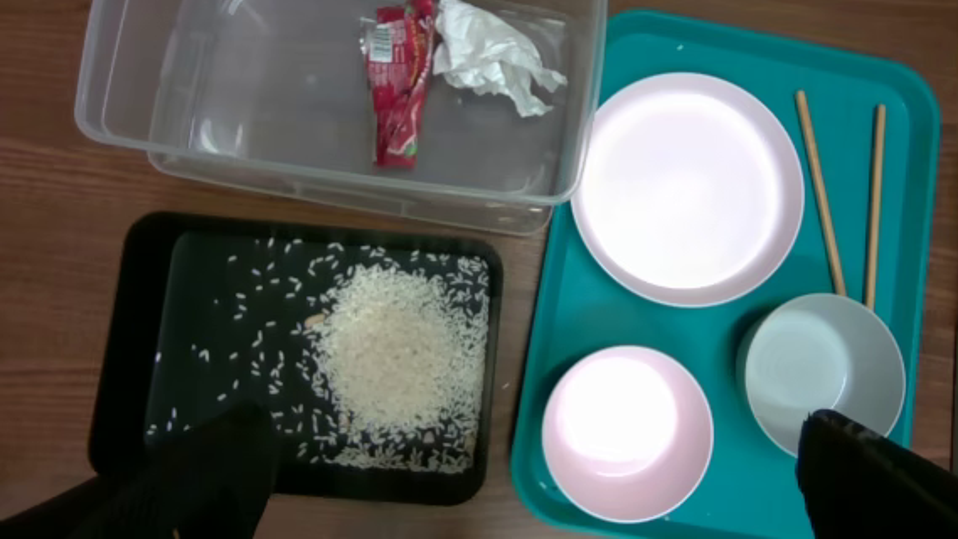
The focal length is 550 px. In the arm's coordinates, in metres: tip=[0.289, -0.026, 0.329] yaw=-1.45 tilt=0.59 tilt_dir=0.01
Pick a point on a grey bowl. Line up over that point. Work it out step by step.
Grey bowl: pixel (827, 374)
Spot straight below the gripper: (506, 337)
Offset right in the image ≈ 0.256 m
Offset up in the image ≈ -0.028 m
Image right, in the arm's axes = (cos(yaw), sin(yaw)) = (cos(-1.45), sin(-1.45)) = (0.121, -0.993)
Image up, in the arm's axes = (-sin(yaw), cos(yaw)) = (0.993, 0.121)
Move = offset right · image right + offset up · image up = 0.256 · (0.121, -0.993) + (-0.028) · (0.993, 0.121) = (0.003, -0.258) m
Goal = tip + move = (0.289, -0.026) + (0.003, -0.258) = (0.292, -0.284) m
Distance to move = √(0.003² + (-0.258)²) = 0.258 m
Lined up already (within 0.02 m)? 0.258 ≥ 0.02, so no
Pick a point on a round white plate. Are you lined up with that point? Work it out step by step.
Round white plate: pixel (689, 186)
Spot straight below the gripper: (506, 337)
Offset right in the image ≈ 0.147 m
Offset up in the image ≈ 0.123 m
Image right, in the arm's axes = (cos(yaw), sin(yaw)) = (cos(-1.45), sin(-1.45)) = (0.121, -0.993)
Image up, in the arm's axes = (-sin(yaw), cos(yaw)) = (0.993, 0.121)
Move = offset right · image right + offset up · image up = 0.147 · (0.121, -0.993) + 0.123 · (0.993, 0.121) = (0.140, -0.131) m
Goal = tip + move = (0.289, -0.026) + (0.140, -0.131) = (0.429, -0.157) m
Distance to move = √(0.140² + (-0.131)²) = 0.192 m
Lined up (within 0.02 m)? 0.192 ≥ 0.02, so no
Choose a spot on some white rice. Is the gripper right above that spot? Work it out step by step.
White rice: pixel (396, 352)
Spot straight below the gripper: (506, 337)
Offset right in the image ≈ -0.084 m
Offset up in the image ≈ -0.013 m
Image right, in the arm's axes = (cos(yaw), sin(yaw)) = (cos(-1.45), sin(-1.45)) = (0.121, -0.993)
Image up, in the arm's axes = (-sin(yaw), cos(yaw)) = (0.993, 0.121)
Move = offset right · image right + offset up · image up = -0.084 · (0.121, -0.993) + (-0.013) · (0.993, 0.121) = (-0.023, 0.082) m
Goal = tip + move = (0.289, -0.026) + (-0.023, 0.082) = (0.266, 0.056) m
Distance to move = √((-0.023)² + 0.082²) = 0.085 m
Lined up (within 0.02 m)? 0.085 ≥ 0.02, so no
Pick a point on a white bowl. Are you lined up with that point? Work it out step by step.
White bowl: pixel (627, 435)
Spot straight below the gripper: (506, 337)
Offset right in the image ≈ 0.092 m
Offset up in the image ≈ -0.073 m
Image right, in the arm's axes = (cos(yaw), sin(yaw)) = (cos(-1.45), sin(-1.45)) = (0.121, -0.993)
Image up, in the arm's axes = (-sin(yaw), cos(yaw)) = (0.993, 0.121)
Move = offset right · image right + offset up · image up = 0.092 · (0.121, -0.993) + (-0.073) · (0.993, 0.121) = (-0.061, -0.100) m
Goal = tip + move = (0.289, -0.026) + (-0.061, -0.100) = (0.228, -0.126) m
Distance to move = √((-0.061)² + (-0.100)²) = 0.117 m
Lined up (within 0.02 m)? 0.117 ≥ 0.02, so no
